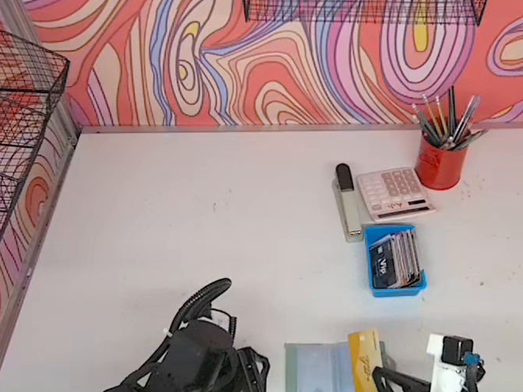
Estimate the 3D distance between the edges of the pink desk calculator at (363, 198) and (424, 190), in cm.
12.0
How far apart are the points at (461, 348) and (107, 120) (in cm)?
93.8
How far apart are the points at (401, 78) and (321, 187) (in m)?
0.294
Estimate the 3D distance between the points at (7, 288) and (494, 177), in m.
0.948
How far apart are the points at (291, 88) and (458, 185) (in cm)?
40.2
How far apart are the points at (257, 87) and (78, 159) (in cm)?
40.6
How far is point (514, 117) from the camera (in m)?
1.278
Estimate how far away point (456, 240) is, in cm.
105.9
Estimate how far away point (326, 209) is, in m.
1.105
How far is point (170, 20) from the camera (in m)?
1.085
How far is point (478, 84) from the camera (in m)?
1.212
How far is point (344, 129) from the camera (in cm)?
128.1
